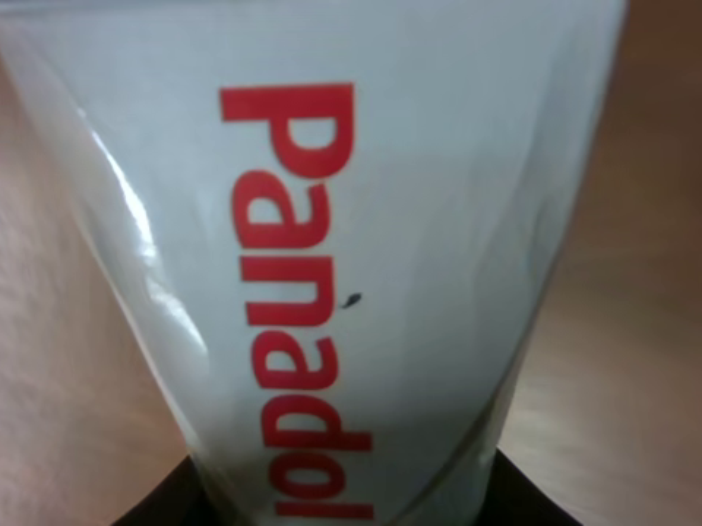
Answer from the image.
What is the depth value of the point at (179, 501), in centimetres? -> 6.0 centimetres from the camera.
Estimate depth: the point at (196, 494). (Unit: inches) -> Its depth is about 2.5 inches.
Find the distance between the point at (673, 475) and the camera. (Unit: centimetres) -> Approximately 18.9 centimetres.
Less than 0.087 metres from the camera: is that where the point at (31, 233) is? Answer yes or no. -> No
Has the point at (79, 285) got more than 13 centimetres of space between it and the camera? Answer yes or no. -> Yes
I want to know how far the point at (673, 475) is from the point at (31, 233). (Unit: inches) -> I get 10.3 inches.
